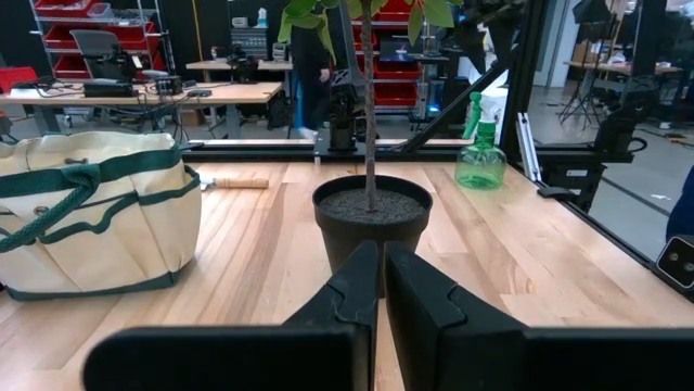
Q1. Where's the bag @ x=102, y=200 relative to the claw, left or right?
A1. Left, as far as I can tell.

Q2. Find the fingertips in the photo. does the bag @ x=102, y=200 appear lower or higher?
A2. In the photo, the bag @ x=102, y=200 appears higher than the fingertips.

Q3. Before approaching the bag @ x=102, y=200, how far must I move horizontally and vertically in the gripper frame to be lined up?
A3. It's 23.7 cm left and 5.5 cm down in the gripper's frame.

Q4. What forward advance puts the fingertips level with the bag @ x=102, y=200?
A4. Roughly 20.1 cm ahead of the tips.

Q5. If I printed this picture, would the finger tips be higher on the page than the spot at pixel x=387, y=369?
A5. Yes.

